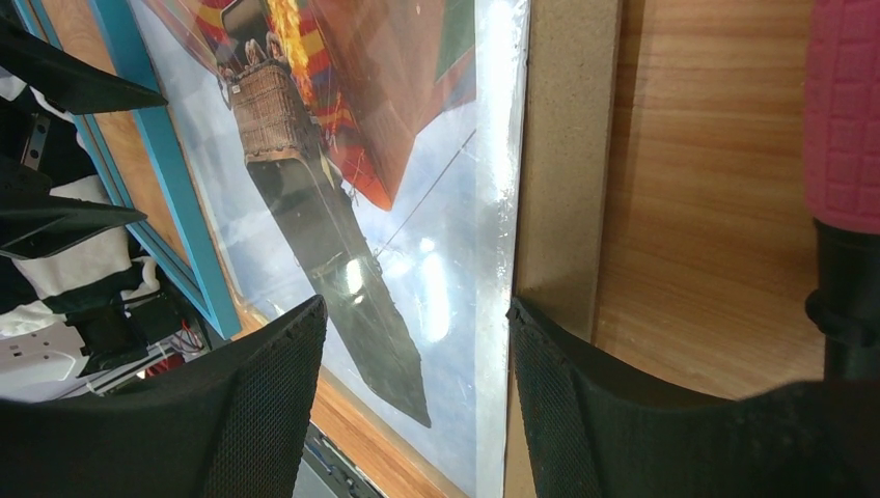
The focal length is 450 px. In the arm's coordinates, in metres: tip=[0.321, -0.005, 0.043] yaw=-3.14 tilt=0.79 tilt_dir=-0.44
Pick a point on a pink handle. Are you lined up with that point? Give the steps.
Pink handle: pixel (842, 116)
Spot straight below the gripper: (460, 277)
Offset right in the image ≈ 0.083 m
Offset up in the image ≈ 0.079 m
Image right, in the arm's axes = (cos(yaw), sin(yaw)) = (cos(-3.14), sin(-3.14)) = (-1.000, -0.002)
Image up, in the arm's axes = (-sin(yaw), cos(yaw)) = (0.002, -1.000)
Move = offset right × image right + offset up × image up = 0.083 × (-1.000, -0.002) + 0.079 × (0.002, -1.000) = (-0.083, -0.079) m
Goal = tip + move = (0.321, -0.005) + (-0.083, -0.079) = (0.238, -0.084) m
Distance to move = √((-0.083)² + (-0.079)²) = 0.115 m
Lined up (within 0.02 m)? 0.115 ≥ 0.02, so no
